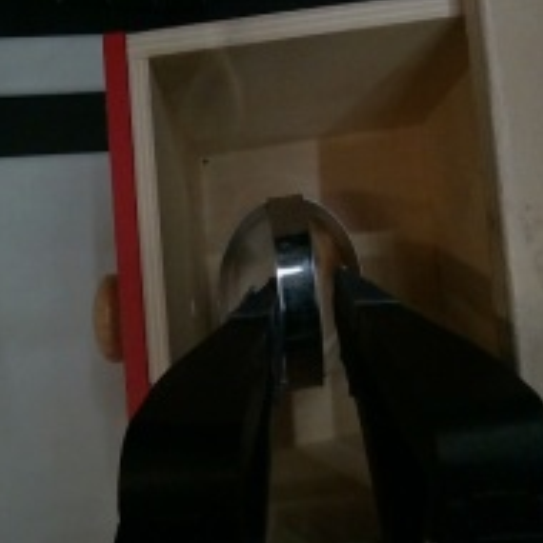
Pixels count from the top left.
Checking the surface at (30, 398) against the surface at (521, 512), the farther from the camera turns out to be the surface at (30, 398).
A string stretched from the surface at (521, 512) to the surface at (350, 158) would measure 5.4 inches.
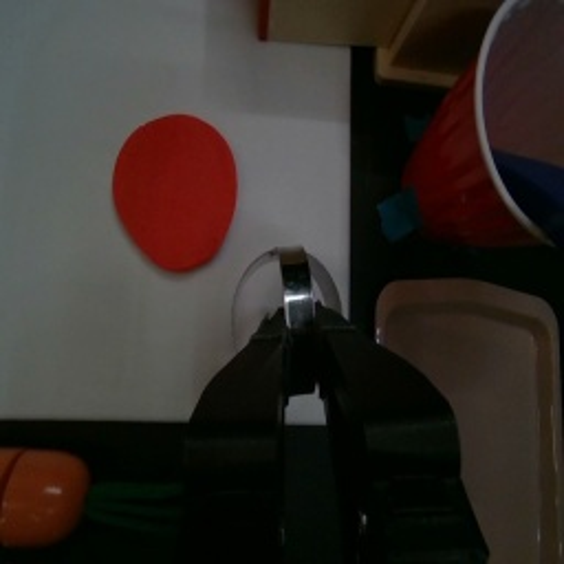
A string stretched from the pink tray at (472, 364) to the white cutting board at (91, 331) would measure 10.0 inches.
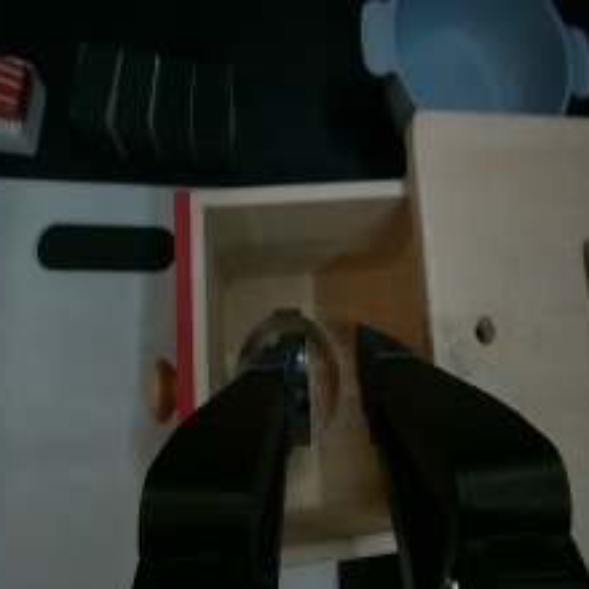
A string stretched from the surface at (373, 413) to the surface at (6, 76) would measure 9.3 inches.
